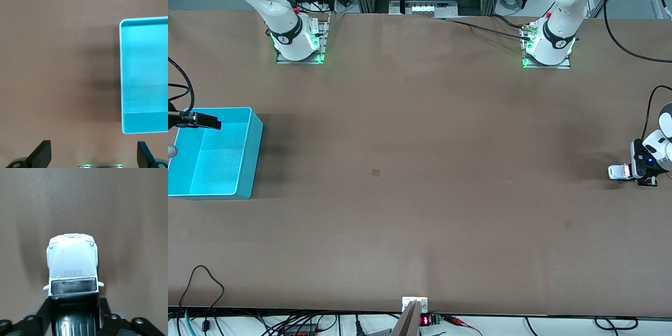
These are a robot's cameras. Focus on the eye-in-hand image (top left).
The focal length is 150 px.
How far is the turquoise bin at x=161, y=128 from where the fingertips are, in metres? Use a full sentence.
Measured from the fingertips, the turquoise bin at x=161, y=128 is 0.347 m away.
